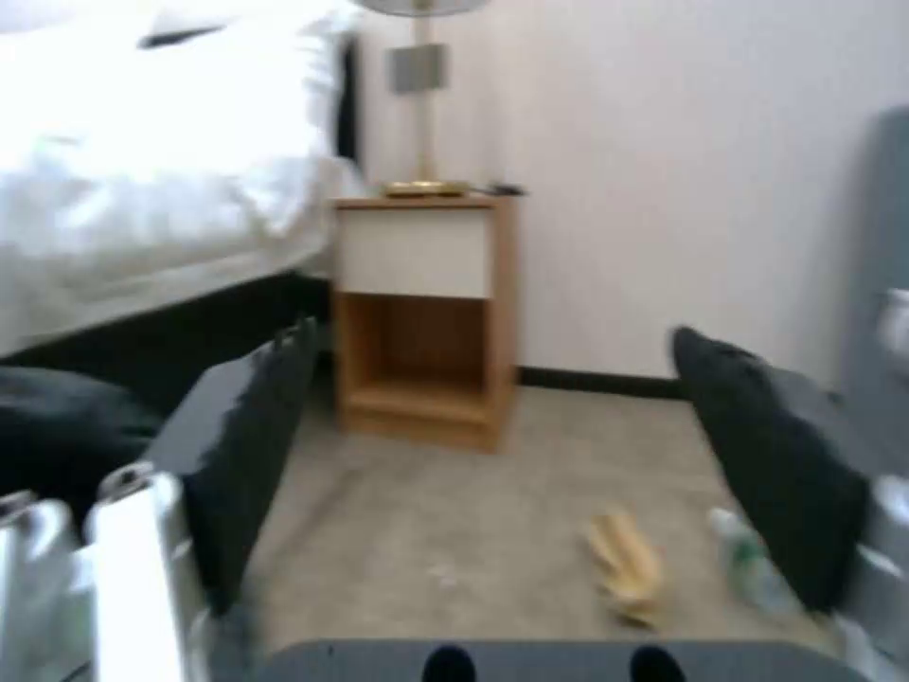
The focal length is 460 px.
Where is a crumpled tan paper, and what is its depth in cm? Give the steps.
Position in the image: (626, 566)
Endpoints: (598, 577), (662, 559)
Apparent size = √((662 - 598)² + (577 - 559)²) = 66 px
Physical size ≈ 10.5 cm
Distance = focal length × physical size / apparent size = 460 × 10.5 / 66 = 73.2 cm
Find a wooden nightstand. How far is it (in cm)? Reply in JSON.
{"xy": [425, 314], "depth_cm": 138.2}
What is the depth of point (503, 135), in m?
1.329
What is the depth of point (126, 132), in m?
0.665
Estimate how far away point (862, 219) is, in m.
1.092
